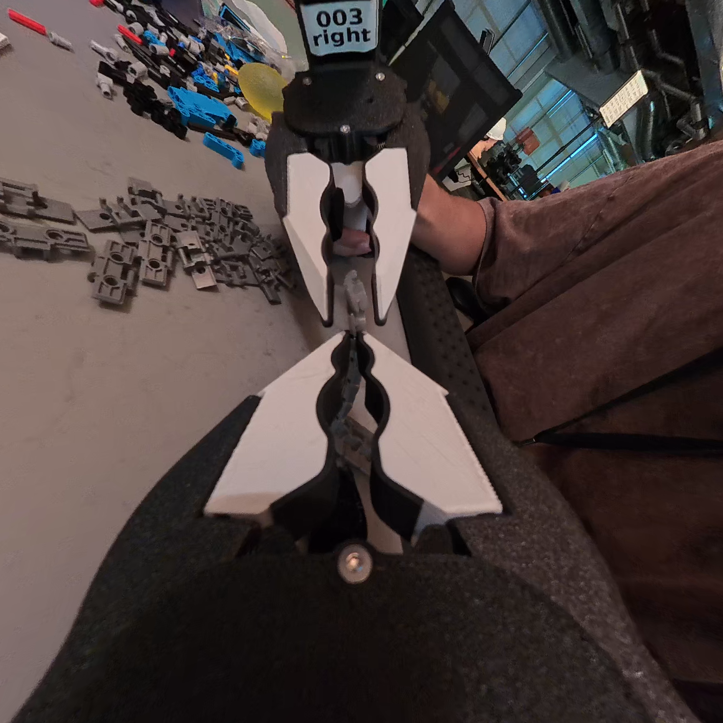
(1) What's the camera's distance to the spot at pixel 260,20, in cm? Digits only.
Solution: 45.3
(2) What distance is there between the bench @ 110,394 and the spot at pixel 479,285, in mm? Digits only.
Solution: 459
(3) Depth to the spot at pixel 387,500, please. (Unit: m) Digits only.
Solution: 0.073
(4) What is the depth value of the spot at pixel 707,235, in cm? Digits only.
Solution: 29.0
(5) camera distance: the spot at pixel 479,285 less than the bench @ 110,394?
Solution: no
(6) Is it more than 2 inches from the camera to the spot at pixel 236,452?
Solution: yes
